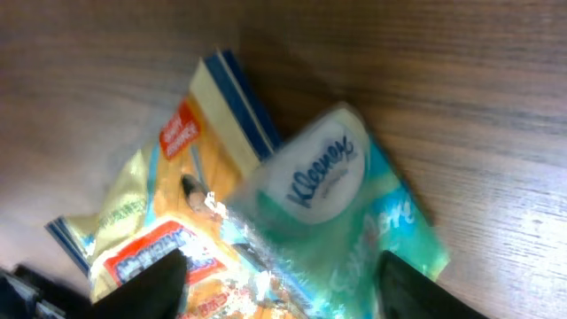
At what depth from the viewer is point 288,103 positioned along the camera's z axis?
0.398 feet

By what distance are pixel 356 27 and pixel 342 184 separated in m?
0.053

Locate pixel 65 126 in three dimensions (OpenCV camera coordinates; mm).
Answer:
(-158, -24, 208)

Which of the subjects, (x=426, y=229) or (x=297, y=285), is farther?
(x=426, y=229)

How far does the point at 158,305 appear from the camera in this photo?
7.4 cm

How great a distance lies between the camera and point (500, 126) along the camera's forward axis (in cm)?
9.2

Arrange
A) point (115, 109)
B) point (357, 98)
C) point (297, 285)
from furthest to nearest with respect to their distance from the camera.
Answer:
point (115, 109) > point (357, 98) > point (297, 285)

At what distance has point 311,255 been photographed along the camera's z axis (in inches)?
3.29

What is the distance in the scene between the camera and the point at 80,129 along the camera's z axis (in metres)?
0.201

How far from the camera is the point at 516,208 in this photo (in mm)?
102

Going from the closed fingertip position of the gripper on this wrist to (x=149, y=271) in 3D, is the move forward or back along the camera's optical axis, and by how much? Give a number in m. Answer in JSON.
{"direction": "back", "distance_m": 0.021}

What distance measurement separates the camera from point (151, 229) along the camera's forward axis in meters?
0.147

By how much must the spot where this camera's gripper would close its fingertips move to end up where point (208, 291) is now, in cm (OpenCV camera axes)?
(-3.9, 3.8, 6.1)

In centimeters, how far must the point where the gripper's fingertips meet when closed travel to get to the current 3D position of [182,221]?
5.9

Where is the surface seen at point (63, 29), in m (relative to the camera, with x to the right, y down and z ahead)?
(-0.122, -0.073, 0.160)

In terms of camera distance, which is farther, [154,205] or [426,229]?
[154,205]

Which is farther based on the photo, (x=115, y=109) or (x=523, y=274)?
(x=115, y=109)

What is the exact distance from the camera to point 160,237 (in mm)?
146

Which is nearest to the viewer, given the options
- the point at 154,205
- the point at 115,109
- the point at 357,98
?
the point at 357,98

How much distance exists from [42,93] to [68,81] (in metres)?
0.038

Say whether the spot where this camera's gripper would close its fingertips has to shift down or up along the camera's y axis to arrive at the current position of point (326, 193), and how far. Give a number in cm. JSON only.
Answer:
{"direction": "up", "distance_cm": 2.4}

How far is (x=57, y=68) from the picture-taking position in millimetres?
179

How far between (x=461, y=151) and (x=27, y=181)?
0.372 metres

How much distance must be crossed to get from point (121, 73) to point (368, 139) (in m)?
0.136

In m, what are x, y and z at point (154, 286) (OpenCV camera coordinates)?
(-0.031, 0.032, 0.071)

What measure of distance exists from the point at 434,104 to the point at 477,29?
2.4cm

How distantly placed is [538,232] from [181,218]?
0.141 m
